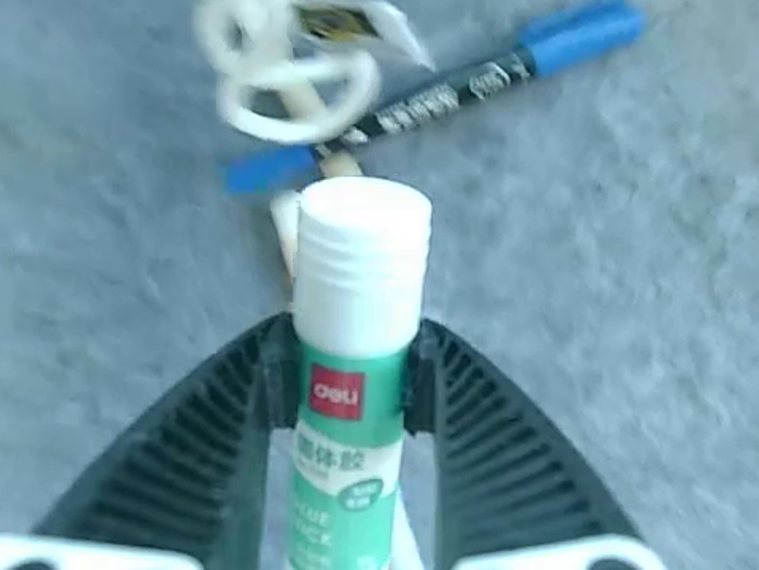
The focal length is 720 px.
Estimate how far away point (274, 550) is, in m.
0.227
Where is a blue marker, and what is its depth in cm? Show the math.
Location: (452, 94)
Opposite edges: (227, 175), (638, 8)
Apparent size = sqrt((638 - 227)^2 + (175 - 8)^2) = 444 px
Actual size ≈ 14.4 cm
Depth = focal length * actual size / apparent size = 720 * 14.4 / 444 = 23.4 cm
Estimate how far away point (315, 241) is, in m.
0.110
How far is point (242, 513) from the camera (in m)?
0.088
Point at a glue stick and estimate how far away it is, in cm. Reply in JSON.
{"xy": [361, 273], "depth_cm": 10.9}
